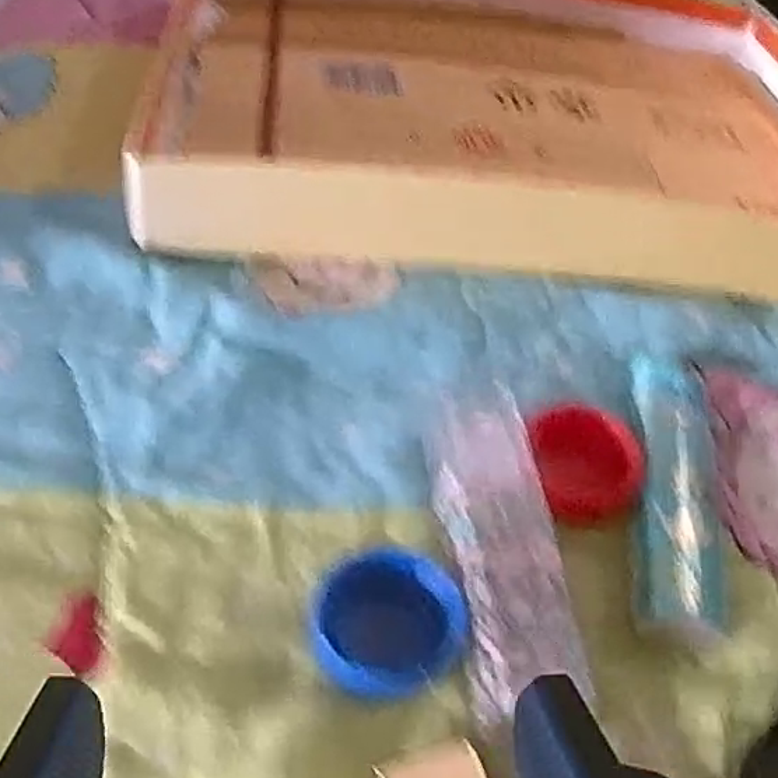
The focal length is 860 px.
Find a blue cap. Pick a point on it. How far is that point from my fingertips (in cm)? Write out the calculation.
Where the fingertips would meet: at (312, 695), depth ≈ 13.1 cm
Blue cap: at (388, 626), depth ≈ 17.5 cm
Forward = object depth − fingertip depth = 17.5 − 13.1 = 4.4 cm
Right of the fingertips ≈ 1.6 cm
Down from the fingertips ≈ -0.3 cm
Straight-line distance = √(forward² + right² + down²) = √(4.4² + 1.6² + (-0.3)²) = 4.7 cm
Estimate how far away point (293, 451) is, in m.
0.207
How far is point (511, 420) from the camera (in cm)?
19.6
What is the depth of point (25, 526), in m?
0.188
